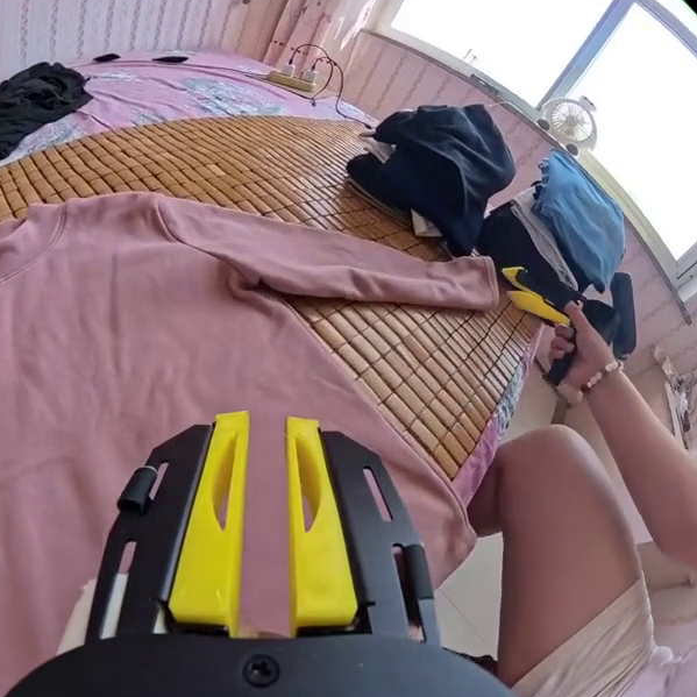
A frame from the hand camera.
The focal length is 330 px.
Is the surface at (154, 308) less than 100 millimetres away from where the picture was taken? no
Compare the depth of the surface at (314, 282) and the surface at (230, 365). Which is farther? the surface at (314, 282)
Which of the two, the surface at (156, 178) or the surface at (48, 201), is further from the camera? the surface at (156, 178)
In three-dimensional space, how far apart are the surface at (257, 546) and the surface at (154, 308)? Roughly is fine. 237 millimetres
Check whether the surface at (257, 546) lies at a greater depth than the surface at (234, 324). no
How far is the surface at (156, 178) to the surface at (234, 324)? Roughly is fine. 320 millimetres
